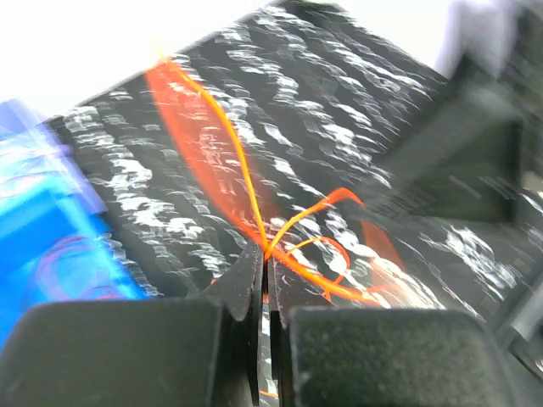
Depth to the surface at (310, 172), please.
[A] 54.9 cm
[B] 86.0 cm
A
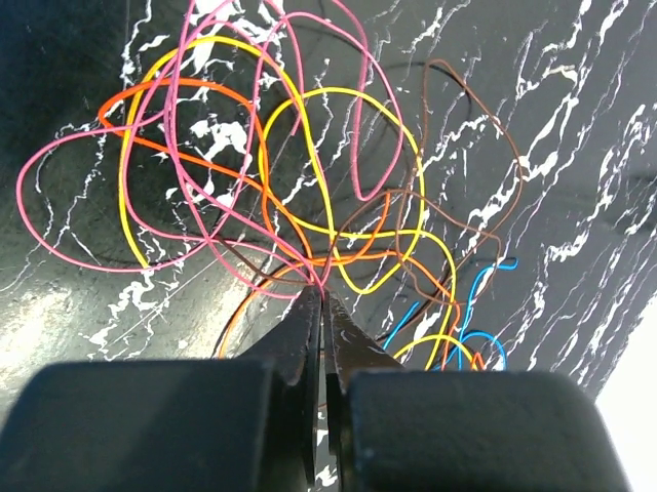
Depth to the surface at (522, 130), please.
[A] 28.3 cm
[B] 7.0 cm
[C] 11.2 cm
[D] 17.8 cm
A
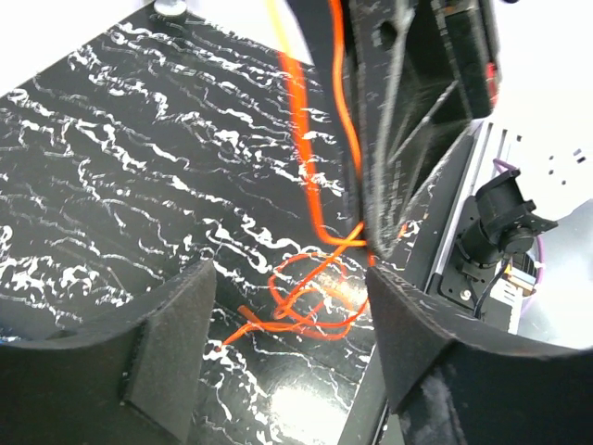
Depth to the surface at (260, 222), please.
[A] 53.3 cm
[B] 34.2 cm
A
